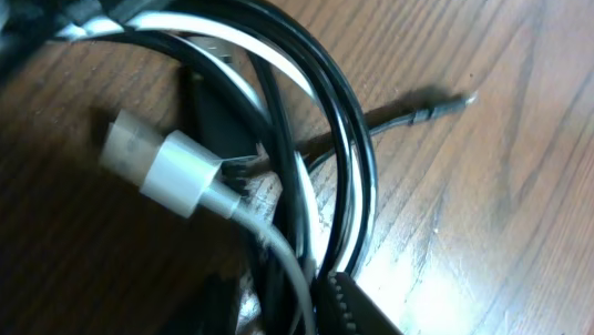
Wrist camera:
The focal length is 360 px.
depth of pixel <411, 323>
[1] 287 millimetres [2] 151 millimetres
[2] 151 millimetres
Which of the two, pixel <99, 233> or pixel <468, 74>, is further from the camera?
[1] pixel <99, 233> [2] pixel <468, 74>
[2] pixel <468, 74>
From the camera's point of view, which is nearer: pixel <119, 206> or pixel <434, 11>?
[1] pixel <434, 11> [2] pixel <119, 206>
[2] pixel <119, 206>
which one closer to camera, pixel <555, 108> or pixel <103, 38>?
[1] pixel <555, 108> [2] pixel <103, 38>
[2] pixel <103, 38>
